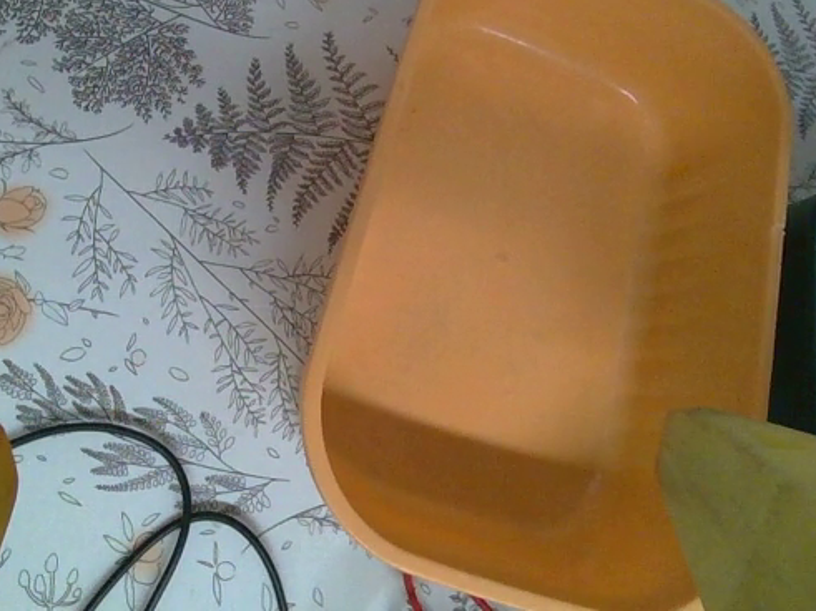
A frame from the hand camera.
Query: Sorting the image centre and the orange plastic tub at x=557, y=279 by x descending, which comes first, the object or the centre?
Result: The object.
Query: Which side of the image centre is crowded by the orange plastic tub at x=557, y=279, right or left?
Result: Right.
